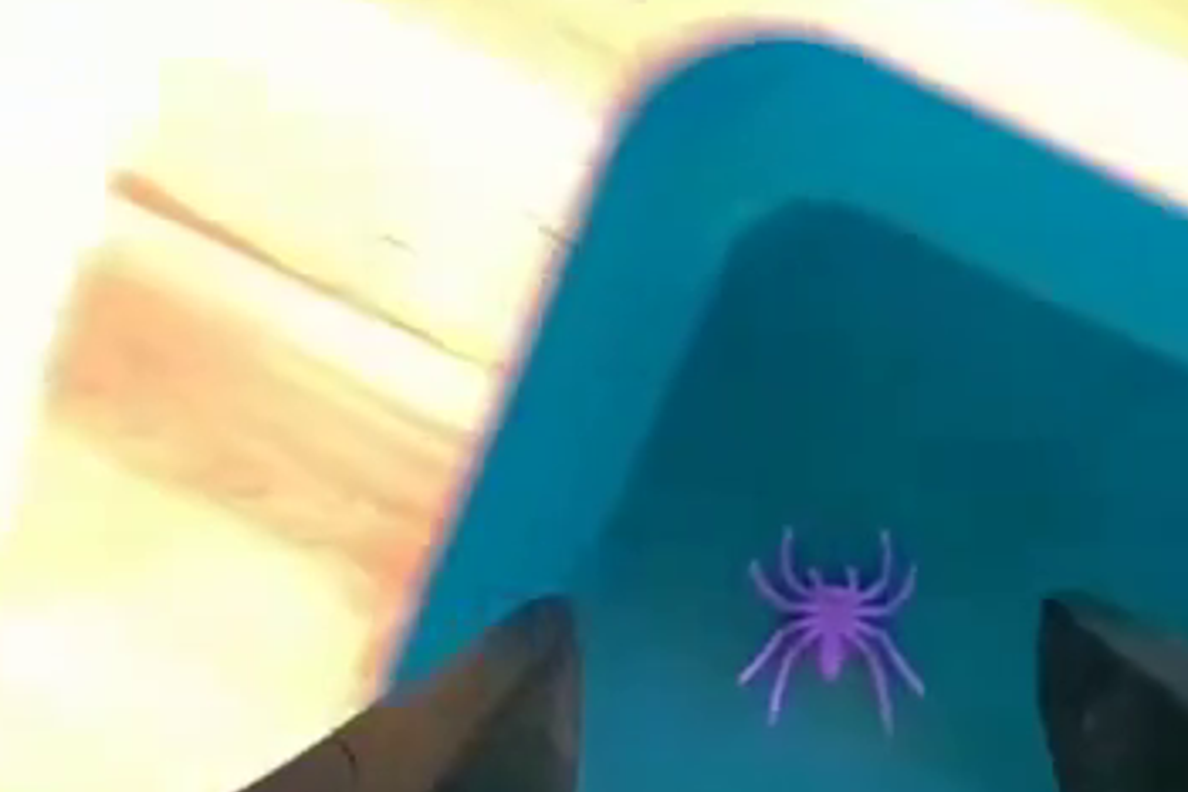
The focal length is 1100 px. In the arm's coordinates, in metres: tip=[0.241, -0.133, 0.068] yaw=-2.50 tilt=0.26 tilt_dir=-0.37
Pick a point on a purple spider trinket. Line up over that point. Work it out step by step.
Purple spider trinket: pixel (827, 627)
Where the gripper would land: (850, 503)
Gap right in the picture ≈ -0.003 m
Gap up in the picture ≈ -0.021 m
Picture right, in the arm's axes = (cos(yaw), sin(yaw)) = (cos(-2.50), sin(-2.50)) = (-0.801, -0.598)
Picture up, in the arm's axes = (-sin(yaw), cos(yaw)) = (0.598, -0.801)
Move = gap right × picture right + gap up × picture up = -0.003 × (-0.801, -0.598) + (-0.021) × (0.598, -0.801) = (-0.010, 0.019) m
New position = tip + move = (0.241, -0.133) + (-0.010, 0.019) = (0.231, -0.114) m
Length of the move = √((-0.010)² + 0.019²) = 0.021 m
Already lined up (within 0.02 m)? 0.021 ≥ 0.02, so no
